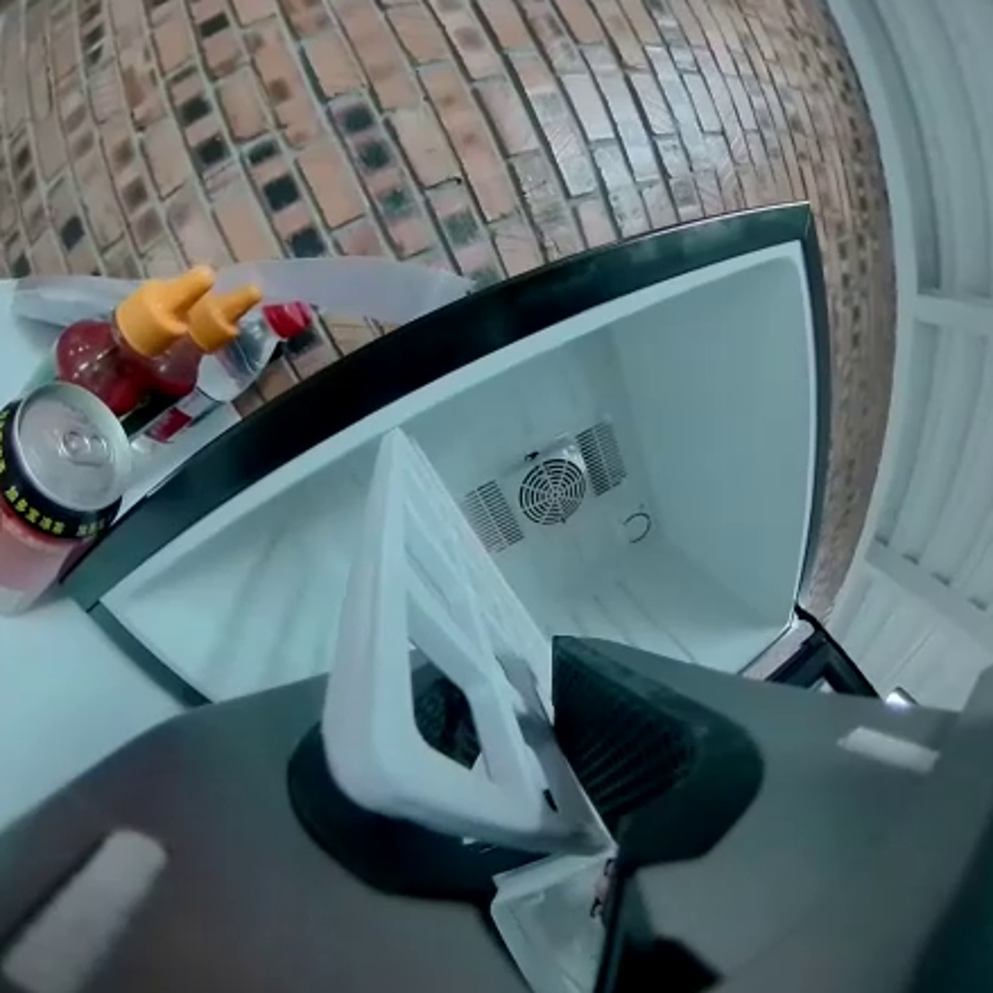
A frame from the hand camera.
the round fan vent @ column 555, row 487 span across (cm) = 8.3
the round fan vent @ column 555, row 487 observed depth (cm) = 37.9
